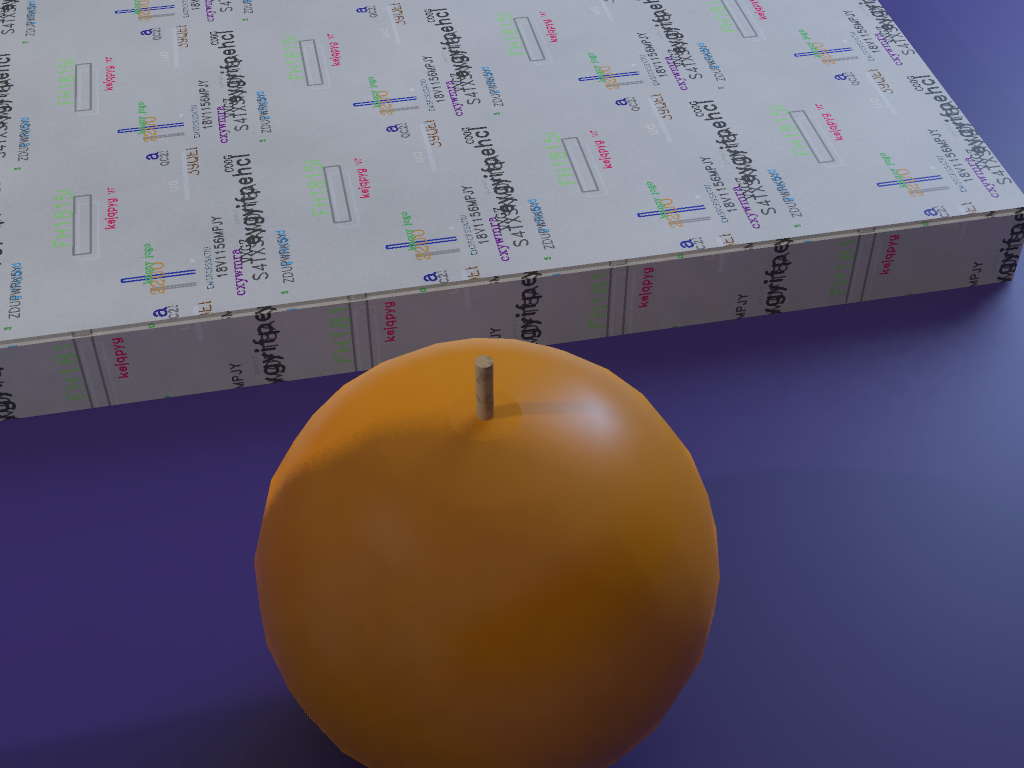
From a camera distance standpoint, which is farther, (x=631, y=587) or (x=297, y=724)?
(x=297, y=724)

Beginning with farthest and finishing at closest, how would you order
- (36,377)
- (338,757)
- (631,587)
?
(36,377) → (338,757) → (631,587)

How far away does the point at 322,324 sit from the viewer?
0.979 feet

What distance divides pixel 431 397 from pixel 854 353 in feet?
0.434

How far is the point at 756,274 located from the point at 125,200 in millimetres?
136

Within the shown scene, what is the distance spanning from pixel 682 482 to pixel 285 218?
0.133 m

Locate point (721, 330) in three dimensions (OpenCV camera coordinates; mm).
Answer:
(45, -12, 318)

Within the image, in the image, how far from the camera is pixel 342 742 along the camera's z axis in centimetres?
21.5

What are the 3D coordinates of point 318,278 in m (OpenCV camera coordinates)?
(-0.039, -0.021, 0.300)

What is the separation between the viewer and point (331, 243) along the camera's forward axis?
308 millimetres

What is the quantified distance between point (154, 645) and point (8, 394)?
68 millimetres

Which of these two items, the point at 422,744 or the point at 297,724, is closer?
the point at 422,744

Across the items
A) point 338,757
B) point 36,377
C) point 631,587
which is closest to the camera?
point 631,587

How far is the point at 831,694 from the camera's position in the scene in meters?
0.252

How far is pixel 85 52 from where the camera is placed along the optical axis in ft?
1.186

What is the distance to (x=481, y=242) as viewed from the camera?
1.011ft

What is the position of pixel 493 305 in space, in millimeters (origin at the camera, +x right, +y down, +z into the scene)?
(-4, -16, 304)

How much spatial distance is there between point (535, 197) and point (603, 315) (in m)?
0.030

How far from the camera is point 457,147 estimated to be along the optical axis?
1.092 feet

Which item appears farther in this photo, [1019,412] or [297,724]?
[1019,412]

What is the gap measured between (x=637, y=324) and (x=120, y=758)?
13.8 cm

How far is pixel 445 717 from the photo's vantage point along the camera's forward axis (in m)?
0.200

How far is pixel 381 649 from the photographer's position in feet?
0.652
